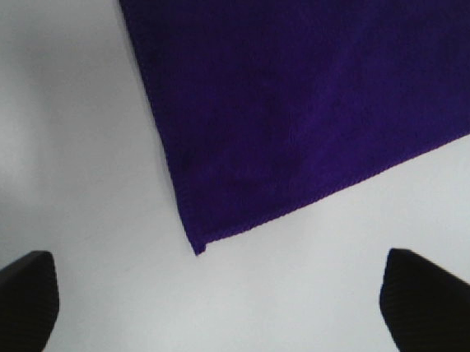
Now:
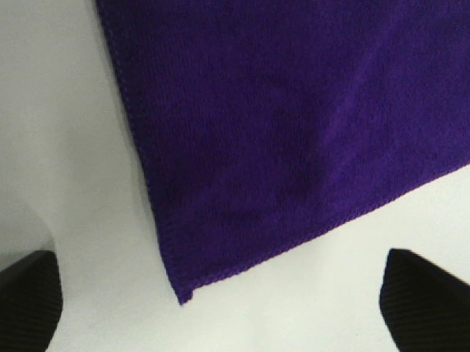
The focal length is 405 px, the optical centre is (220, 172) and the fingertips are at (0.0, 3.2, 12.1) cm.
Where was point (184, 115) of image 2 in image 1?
[194, 102]
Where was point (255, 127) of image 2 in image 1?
[251, 111]
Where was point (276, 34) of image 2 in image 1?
[265, 37]
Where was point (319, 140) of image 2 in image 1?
[306, 121]
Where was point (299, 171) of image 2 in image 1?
[290, 148]
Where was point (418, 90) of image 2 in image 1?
[394, 77]
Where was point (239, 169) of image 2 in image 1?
[240, 146]
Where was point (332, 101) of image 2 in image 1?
[316, 89]
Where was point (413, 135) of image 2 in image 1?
[392, 116]
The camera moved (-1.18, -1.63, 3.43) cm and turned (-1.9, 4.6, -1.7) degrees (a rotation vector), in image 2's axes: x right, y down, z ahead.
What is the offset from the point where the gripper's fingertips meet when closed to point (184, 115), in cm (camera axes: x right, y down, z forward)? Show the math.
Match in image 1: (194, 102)
Lens distortion: small
Corrected for the turn = (194, 102) rotated by (1.9, -4.6, 1.7) degrees = (163, 86)
Disparity in y = 86 - 115 = -29 px
Pixels from centre = 86 - 172 = -86 px
Depth = (focal length * move down - pixels from centre * move ahead) / disparity = (405 * (-1.63) - (-86) * 3.43) / (-29) = (-660.15 - (-294.98)) / (-29) = -365.17 / (-29) = 12.6 cm
Right of the camera = (x - centre x) * depth / focal length = (184 - 220) * 12.6 / 405 = -1.1 cm
Down from the camera = (y - centre y) * depth / focal length = (115 - 172) * 12.6 / 405 = -1.8 cm
Offset = (right, down, depth) - fingertips = (-1.1, -1.8, 12.6) - (0.0, 3.2, 12.1) = (-1.1, -5.0, 0.5) cm
Between the fingers? no
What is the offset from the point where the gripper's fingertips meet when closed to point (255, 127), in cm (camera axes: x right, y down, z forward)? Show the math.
Match in image 1: (251, 111)
Lens distortion: small
Corrected for the turn = (251, 111) rotated by (1.9, -4.6, 1.7) degrees = (221, 98)
Disparity in x = 221 - 255 = -34 px
Pixels from centre = 221 - 220 = 1 px
Depth = (focal length * move right - pixels from centre * move ahead) / disparity = (405 * (-1.18) - 1 * 3.43) / (-34) = (-477.9 - 3.43) / (-34) = -481.33 / (-34) = 14.2 cm
Right of the camera = (x - centre x) * depth / focal length = (255 - 220) * 14.2 / 405 = 1.2 cm
Down from the camera = (y - centre y) * depth / focal length = (127 - 172) * 14.2 / 405 = -1.6 cm
Offset = (right, down, depth) - fingertips = (1.2, -1.6, 14.2) - (0.0, 3.2, 12.1) = (1.2, -4.8, 2.1) cm
Between the fingers? no
